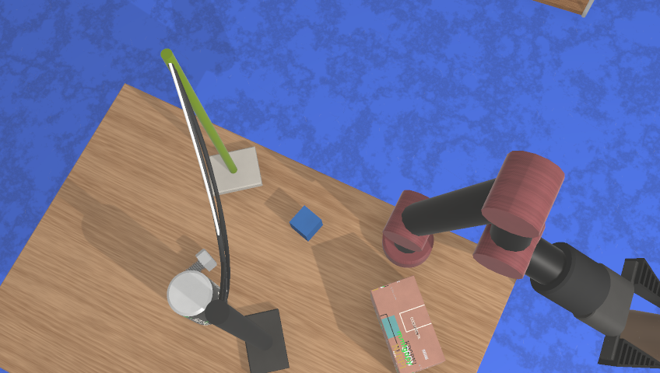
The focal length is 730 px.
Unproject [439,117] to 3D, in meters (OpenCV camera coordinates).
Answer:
(0.308, -0.194, 2.064)

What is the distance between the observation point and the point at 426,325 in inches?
41.41

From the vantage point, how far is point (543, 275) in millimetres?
838

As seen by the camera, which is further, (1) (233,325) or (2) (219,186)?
(2) (219,186)

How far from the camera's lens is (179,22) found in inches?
86.50

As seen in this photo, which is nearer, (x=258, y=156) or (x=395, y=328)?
(x=395, y=328)

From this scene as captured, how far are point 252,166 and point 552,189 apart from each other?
0.603 metres

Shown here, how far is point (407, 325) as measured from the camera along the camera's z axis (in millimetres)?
1053

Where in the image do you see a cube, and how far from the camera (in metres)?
[306,223], 1.148 metres

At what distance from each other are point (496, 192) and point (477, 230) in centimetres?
127.7

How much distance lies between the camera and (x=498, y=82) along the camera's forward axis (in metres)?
2.085

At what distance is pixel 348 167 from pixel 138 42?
0.744 m

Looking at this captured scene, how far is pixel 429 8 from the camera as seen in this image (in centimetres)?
216.6

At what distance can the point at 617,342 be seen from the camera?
0.892 metres

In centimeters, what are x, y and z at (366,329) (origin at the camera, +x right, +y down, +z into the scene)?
(5.7, 22.1, 113.2)

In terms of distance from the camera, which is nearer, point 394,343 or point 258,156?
point 394,343

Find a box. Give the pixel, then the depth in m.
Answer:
(406, 325), 1.053 m

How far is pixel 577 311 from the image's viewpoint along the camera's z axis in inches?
34.16

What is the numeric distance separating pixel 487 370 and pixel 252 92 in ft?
3.287
